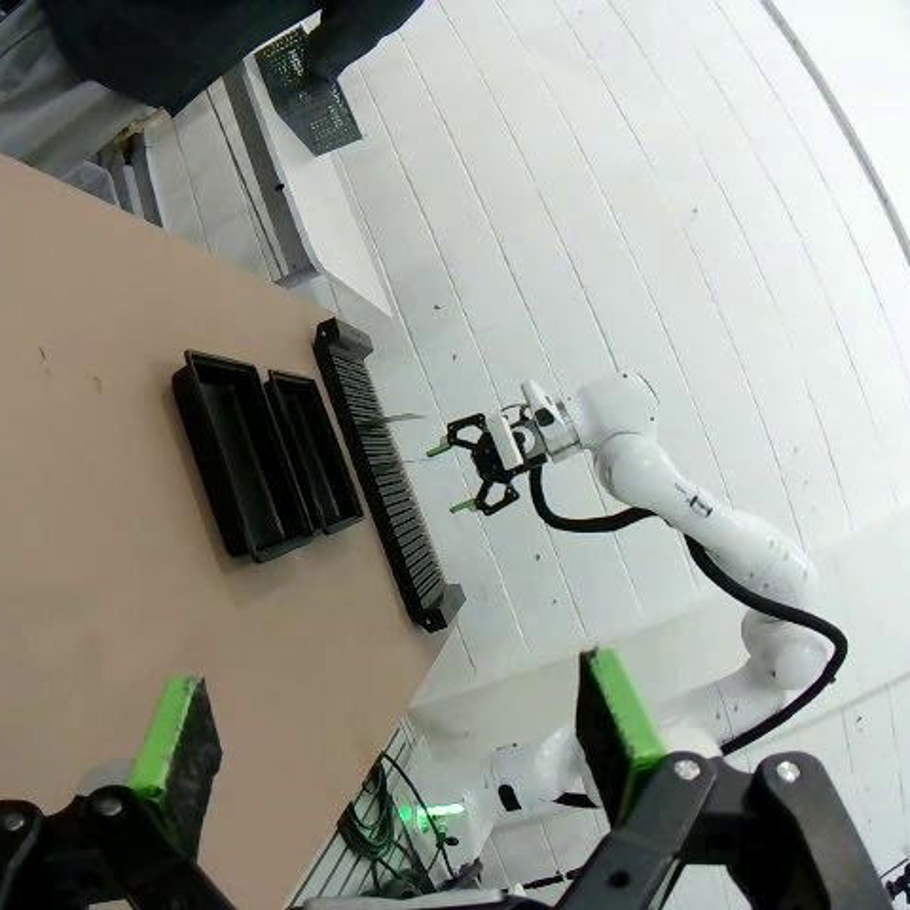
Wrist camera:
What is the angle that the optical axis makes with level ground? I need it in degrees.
8

